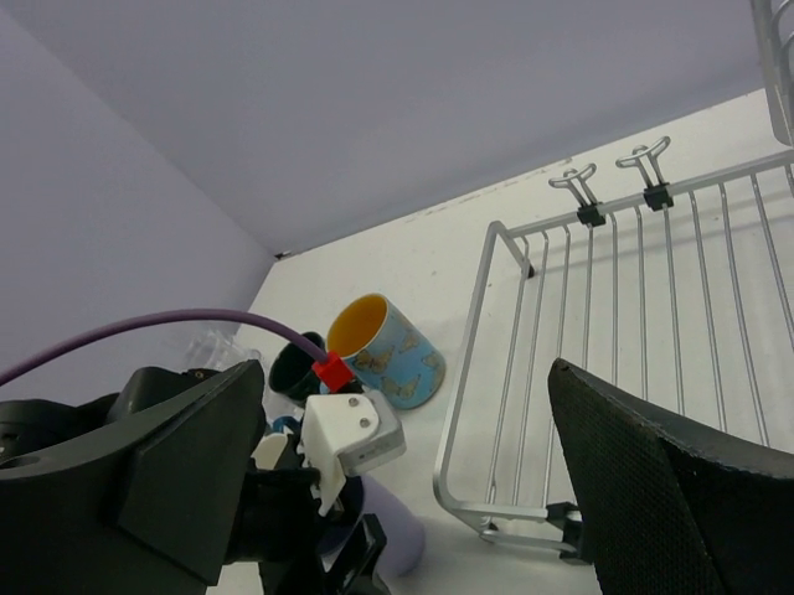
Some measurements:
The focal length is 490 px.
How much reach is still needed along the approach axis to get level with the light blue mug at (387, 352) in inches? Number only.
7.7
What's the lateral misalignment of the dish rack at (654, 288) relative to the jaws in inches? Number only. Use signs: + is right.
9.3
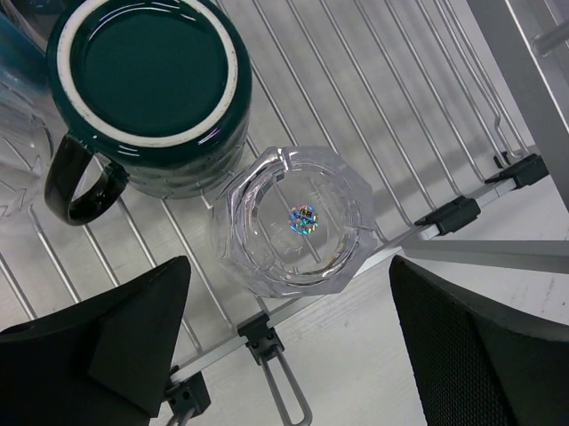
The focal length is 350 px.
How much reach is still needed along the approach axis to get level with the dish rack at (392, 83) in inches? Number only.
8.1
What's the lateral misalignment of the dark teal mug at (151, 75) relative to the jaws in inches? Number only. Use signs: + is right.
-2.2
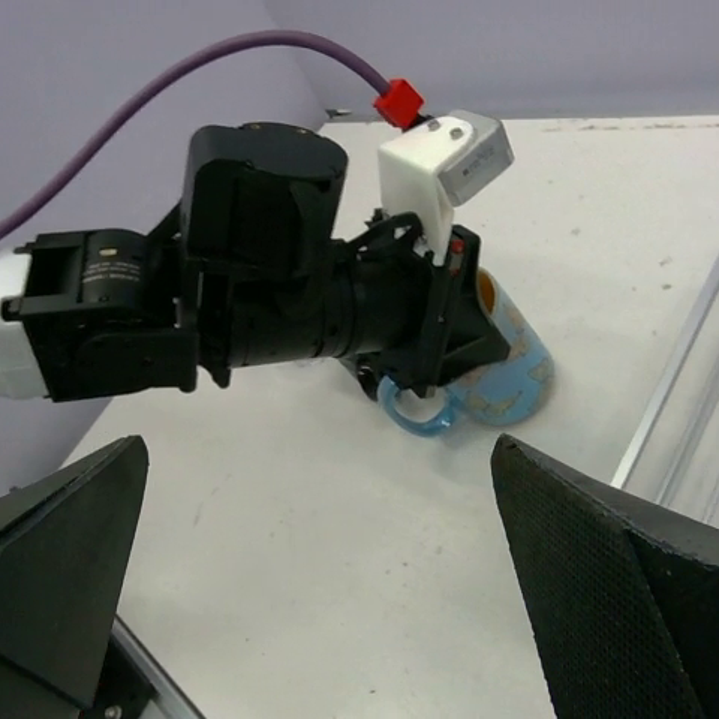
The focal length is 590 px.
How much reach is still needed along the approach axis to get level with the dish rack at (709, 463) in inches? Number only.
4.8
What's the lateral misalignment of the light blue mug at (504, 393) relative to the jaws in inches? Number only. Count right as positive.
5.4
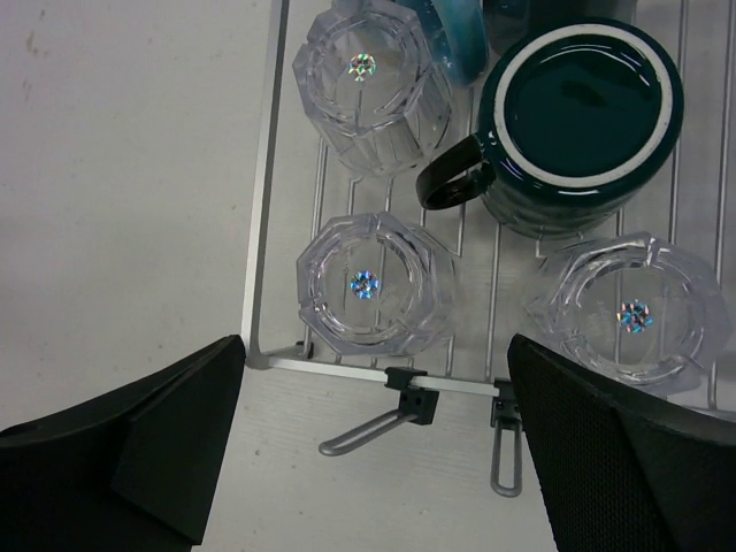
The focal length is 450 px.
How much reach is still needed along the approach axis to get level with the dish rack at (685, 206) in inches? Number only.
5.6
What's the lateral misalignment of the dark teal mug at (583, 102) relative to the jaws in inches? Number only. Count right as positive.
3.5
